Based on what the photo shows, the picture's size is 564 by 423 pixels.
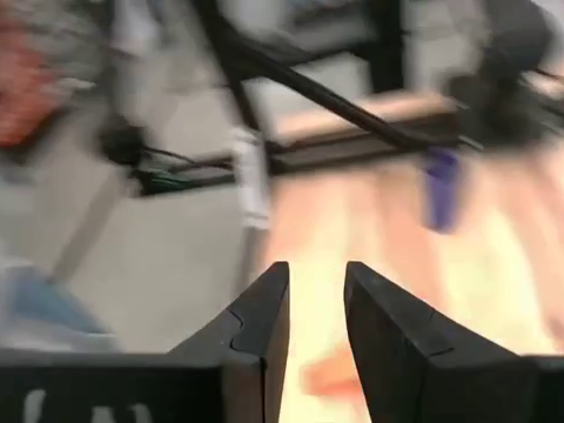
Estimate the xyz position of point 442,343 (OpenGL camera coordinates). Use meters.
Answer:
(0.026, -0.022, -0.062)

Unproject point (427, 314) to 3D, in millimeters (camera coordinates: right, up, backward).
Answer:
(28, -20, -73)

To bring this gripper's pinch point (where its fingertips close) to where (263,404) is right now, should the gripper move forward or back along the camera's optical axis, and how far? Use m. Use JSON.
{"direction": "back", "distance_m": 0.046}

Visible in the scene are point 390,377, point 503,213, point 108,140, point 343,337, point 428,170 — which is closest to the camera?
point 390,377

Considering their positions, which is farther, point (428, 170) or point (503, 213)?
point (428, 170)

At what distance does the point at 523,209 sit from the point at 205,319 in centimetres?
41.6

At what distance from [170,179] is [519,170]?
0.56m

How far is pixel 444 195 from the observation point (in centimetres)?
47.9

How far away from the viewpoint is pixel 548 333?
14.17 inches

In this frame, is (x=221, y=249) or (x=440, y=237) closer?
(x=440, y=237)

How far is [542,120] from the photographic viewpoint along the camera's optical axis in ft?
1.76

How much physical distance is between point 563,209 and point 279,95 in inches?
21.85

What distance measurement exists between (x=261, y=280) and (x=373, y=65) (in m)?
0.81

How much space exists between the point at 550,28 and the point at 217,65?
406mm

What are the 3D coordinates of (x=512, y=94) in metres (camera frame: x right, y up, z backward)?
(0.306, 0.155, -0.503)

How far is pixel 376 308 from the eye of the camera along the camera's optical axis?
79mm

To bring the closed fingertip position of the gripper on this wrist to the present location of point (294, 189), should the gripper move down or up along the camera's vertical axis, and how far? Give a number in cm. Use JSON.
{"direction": "up", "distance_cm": 5.4}

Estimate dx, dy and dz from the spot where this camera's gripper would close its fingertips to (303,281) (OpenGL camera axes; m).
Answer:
(0.017, -0.069, -0.375)

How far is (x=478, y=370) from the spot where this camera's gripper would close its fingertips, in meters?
0.06

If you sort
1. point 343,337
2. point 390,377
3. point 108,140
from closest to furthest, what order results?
point 390,377 → point 343,337 → point 108,140

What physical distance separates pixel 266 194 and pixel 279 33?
477 millimetres

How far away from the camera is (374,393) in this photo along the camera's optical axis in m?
0.08

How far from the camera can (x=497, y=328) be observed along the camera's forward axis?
1.235 ft

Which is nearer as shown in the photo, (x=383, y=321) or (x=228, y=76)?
(x=383, y=321)

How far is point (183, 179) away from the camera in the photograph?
69.1cm

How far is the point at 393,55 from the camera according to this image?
0.79m

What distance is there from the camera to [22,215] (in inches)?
82.98
